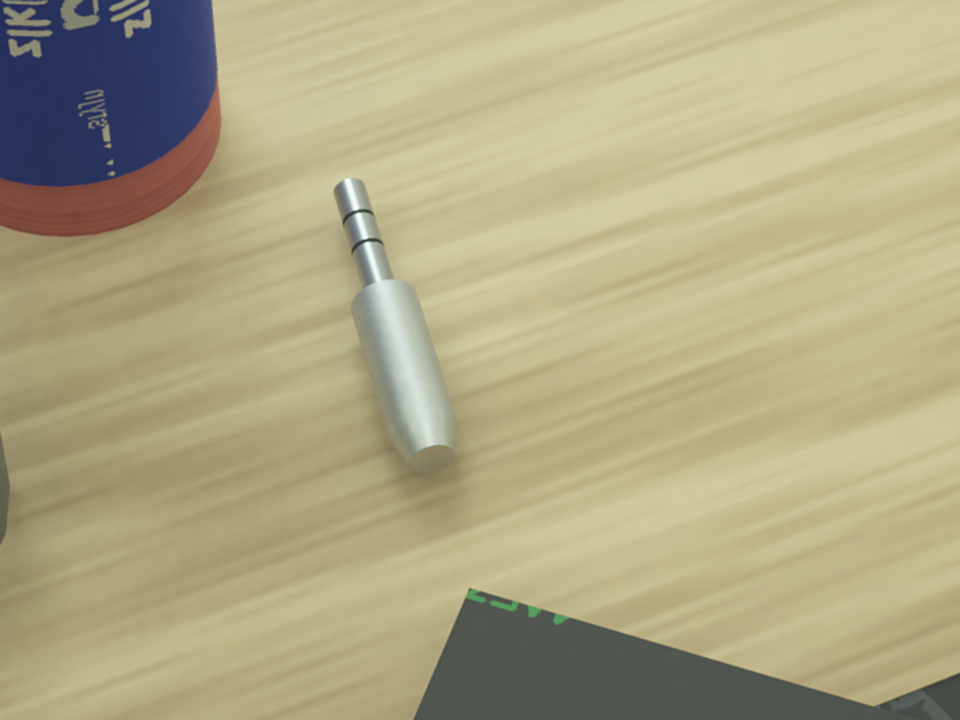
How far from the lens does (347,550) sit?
613 mm

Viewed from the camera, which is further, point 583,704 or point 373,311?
point 373,311

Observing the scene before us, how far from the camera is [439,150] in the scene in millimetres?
673

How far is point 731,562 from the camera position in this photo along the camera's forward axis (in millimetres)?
612

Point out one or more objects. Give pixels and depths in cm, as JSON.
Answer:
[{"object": "plug", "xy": [396, 343], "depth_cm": 62.6}]

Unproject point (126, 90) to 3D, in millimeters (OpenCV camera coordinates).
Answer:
(-66, -50, 631)

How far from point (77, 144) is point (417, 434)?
87 millimetres

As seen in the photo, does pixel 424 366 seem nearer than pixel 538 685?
No

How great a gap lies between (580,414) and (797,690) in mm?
76

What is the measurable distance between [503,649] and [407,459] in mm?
46

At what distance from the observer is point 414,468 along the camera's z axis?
2.029ft

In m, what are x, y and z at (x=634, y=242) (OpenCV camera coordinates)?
(0.030, -0.023, 0.658)

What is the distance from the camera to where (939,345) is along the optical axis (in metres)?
0.643

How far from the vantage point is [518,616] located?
1.947ft

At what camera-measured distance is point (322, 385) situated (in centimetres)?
63.6

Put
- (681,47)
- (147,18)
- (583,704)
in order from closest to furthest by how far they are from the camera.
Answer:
(583,704), (147,18), (681,47)

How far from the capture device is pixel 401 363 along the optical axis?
62.3 cm

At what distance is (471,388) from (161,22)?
0.089 m
